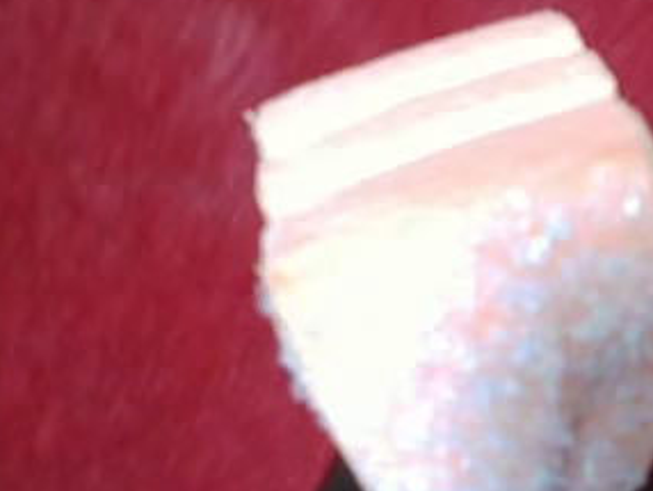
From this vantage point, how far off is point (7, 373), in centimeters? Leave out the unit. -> 16.3
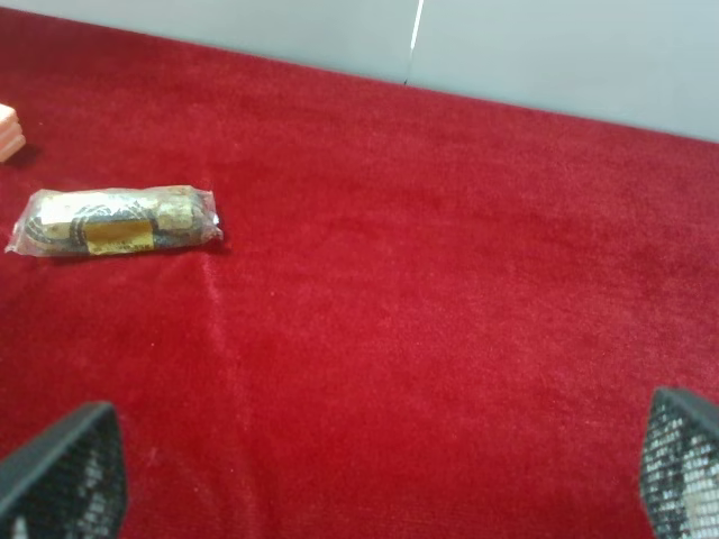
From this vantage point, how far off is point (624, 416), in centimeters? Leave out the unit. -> 43.8
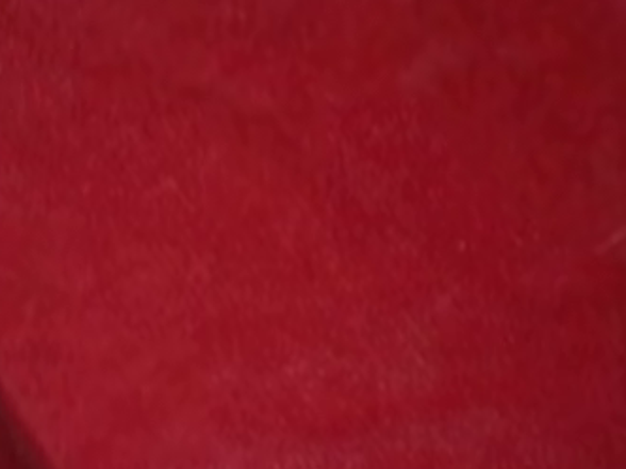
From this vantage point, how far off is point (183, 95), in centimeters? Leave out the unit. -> 32.5
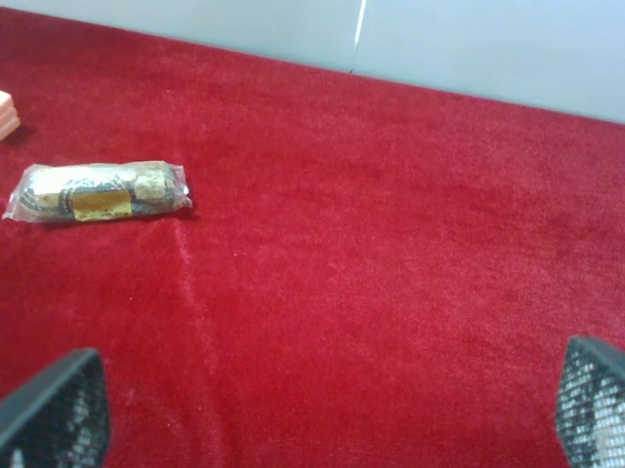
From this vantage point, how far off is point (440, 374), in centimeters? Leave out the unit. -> 41.9
